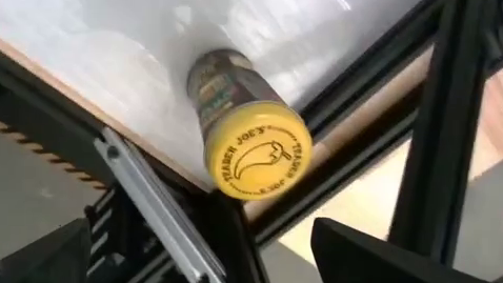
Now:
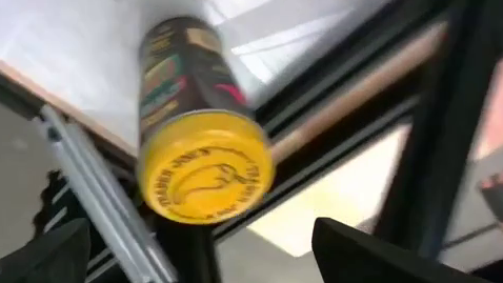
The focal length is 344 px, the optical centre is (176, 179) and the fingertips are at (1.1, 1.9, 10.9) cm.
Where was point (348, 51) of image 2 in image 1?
[353, 76]
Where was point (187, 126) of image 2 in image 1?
[245, 113]
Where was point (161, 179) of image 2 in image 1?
[227, 155]
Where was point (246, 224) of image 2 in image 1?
[281, 235]
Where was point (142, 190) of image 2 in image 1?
[209, 172]
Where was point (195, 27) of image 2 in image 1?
[234, 56]
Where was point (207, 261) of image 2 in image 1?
[253, 259]
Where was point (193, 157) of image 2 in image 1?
[251, 135]
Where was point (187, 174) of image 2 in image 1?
[246, 151]
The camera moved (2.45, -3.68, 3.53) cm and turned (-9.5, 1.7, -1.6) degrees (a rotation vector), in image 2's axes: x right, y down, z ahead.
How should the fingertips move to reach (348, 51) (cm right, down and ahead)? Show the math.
Match in image 1: (353, 76)
Lens distortion: small
With the camera's turn undone = (353, 76) rotated by (9.5, -1.7, 1.6) degrees = (355, 17)
Parallax in y = 17 - 51 = -34 px
Pixels from centre = 17 - 179 = -162 px
Depth = (focal length · move down - pixels from centre · move ahead) / parallax = (344 · (-3.68) - (-162) · 3.53) / (-34) = (-1265.92 - (-571.86)) / (-34) = -694.06 / (-34) = 20.4 cm
Right of the camera ≈ 10.3 cm
Down from the camera ≈ -7.8 cm
Offset = (right, down, depth) - fingertips = (10.3, -7.8, 20.4) - (1.1, 1.9, 10.9) = (9.2, -9.7, 9.5) cm
If I closed now, would that point be between the fingertips? no
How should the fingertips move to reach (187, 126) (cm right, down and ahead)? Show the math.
Match in image 1: (245, 113)
Lens distortion: small
With the camera's turn undone = (245, 113) rotated by (9.5, -1.7, 1.6) degrees = (240, 54)
Parallax in y = 54 - 126 = -72 px
Pixels from centre = 54 - 179 = -125 px
Depth = (focal length · move down - pixels from centre · move ahead) / parallax = (344 · (-3.68) - (-125) · 3.53) / (-72) = (-1265.92 - (-441.25)) / (-72) = -824.67 / (-72) = 11.5 cm
Right of the camera = (x - centre x) · depth / focal length = (187 - 176) · 11.5 / 344 = 0.4 cm
Down from the camera = (y - centre y) · depth / focal length = (126 - 179) · 11.5 / 344 = -1.8 cm
Offset = (right, down, depth) - fingertips = (0.4, -1.8, 11.5) - (1.1, 1.9, 10.9) = (-0.7, -3.7, 0.6) cm
If I closed now, would that point be between the fingertips? no
